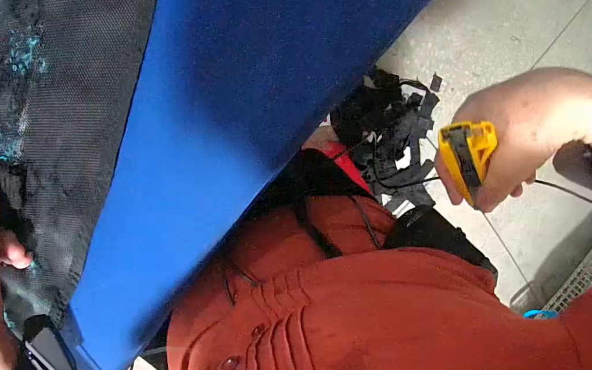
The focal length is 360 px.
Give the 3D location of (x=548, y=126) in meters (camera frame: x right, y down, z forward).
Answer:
(0.161, -0.044, 0.186)

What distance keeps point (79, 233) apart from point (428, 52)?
101.9 centimetres

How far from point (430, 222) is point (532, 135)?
22.7cm

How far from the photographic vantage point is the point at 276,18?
9.30 inches

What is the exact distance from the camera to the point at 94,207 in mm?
239

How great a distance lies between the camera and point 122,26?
8.28 inches

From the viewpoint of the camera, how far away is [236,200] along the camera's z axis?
27.4 centimetres

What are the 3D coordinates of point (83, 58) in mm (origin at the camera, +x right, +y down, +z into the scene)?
(-149, -96, 211)

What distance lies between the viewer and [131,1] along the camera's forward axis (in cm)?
20.7

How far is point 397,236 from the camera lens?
1.198ft

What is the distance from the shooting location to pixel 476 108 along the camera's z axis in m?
0.23

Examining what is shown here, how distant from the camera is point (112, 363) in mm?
293

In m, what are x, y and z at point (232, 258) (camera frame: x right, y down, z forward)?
(-0.060, 0.069, 0.329)

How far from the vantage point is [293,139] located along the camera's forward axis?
0.879ft
